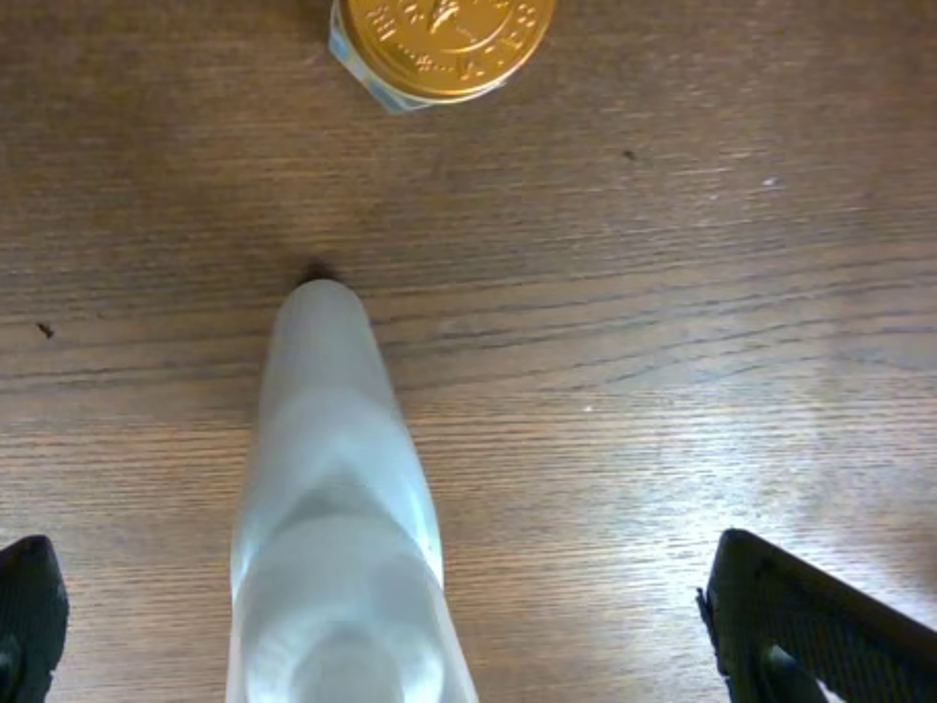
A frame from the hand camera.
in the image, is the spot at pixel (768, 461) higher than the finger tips Yes
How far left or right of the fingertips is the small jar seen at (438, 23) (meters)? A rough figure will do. 0.01 m to the right
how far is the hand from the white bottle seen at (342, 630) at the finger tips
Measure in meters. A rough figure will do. Approx. 0.02 m
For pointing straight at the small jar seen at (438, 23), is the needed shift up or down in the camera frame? Up
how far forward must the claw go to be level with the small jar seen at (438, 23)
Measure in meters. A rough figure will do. Approx. 0.06 m
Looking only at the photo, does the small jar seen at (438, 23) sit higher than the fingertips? Yes
